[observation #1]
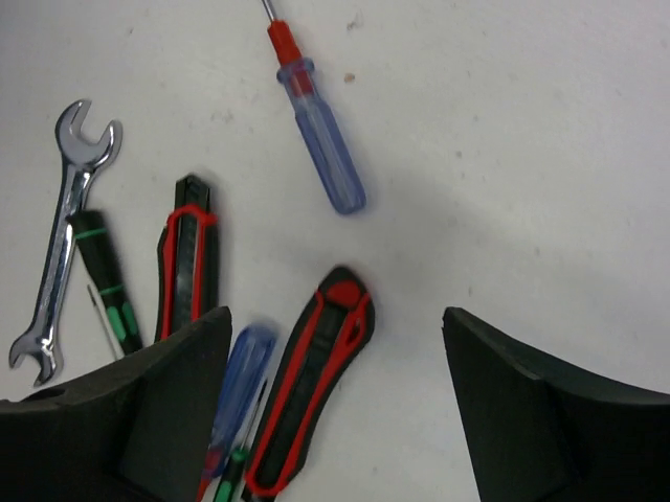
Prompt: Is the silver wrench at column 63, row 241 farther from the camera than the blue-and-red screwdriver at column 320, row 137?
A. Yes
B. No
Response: A

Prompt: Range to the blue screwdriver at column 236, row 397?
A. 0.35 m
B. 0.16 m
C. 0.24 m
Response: C

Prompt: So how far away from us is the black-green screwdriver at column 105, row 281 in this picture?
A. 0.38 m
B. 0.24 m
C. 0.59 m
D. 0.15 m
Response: B

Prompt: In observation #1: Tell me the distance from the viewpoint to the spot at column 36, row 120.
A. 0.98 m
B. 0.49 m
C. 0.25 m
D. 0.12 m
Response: C

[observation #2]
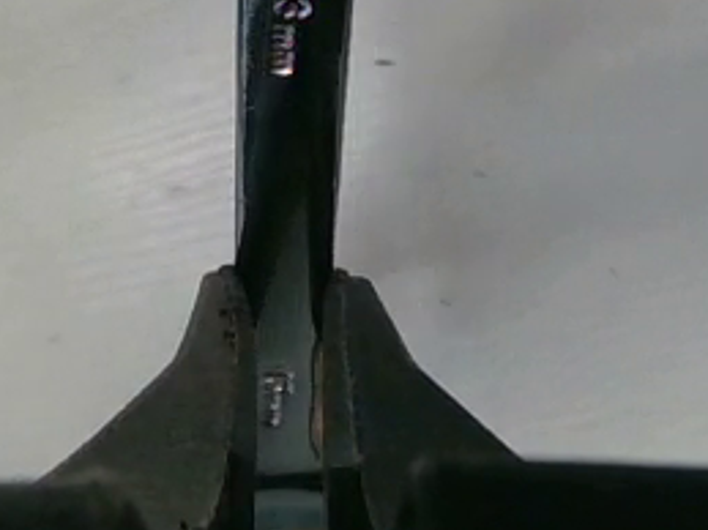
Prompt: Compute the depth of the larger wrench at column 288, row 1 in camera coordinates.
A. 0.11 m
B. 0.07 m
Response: A

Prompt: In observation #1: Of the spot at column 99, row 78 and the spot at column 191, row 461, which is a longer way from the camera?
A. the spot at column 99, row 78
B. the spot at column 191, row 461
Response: A

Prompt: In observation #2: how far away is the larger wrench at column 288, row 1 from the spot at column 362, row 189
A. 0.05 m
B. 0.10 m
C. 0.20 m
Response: B

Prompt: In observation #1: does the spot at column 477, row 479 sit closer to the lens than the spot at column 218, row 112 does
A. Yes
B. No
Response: A

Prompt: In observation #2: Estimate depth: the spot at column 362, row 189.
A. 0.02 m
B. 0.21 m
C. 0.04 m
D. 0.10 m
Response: B

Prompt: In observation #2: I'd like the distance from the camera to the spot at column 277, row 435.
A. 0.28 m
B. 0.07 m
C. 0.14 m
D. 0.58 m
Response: C

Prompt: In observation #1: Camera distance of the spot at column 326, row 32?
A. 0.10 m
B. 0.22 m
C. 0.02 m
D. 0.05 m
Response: B

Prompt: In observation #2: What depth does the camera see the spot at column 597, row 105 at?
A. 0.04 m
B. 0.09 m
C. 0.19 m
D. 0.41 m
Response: C

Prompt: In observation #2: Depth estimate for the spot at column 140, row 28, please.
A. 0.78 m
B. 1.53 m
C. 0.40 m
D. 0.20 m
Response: D

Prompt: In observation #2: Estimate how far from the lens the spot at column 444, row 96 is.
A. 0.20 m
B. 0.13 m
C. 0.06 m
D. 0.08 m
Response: A

